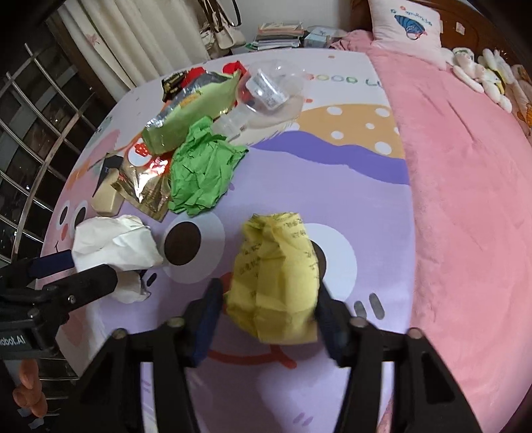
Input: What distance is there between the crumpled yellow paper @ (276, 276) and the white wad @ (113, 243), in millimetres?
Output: Approximately 112 millimeters.
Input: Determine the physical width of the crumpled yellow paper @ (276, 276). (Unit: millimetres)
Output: Approximately 47 millimeters.
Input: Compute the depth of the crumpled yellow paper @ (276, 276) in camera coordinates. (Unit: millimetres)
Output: Roughly 96 millimeters from the viewpoint.
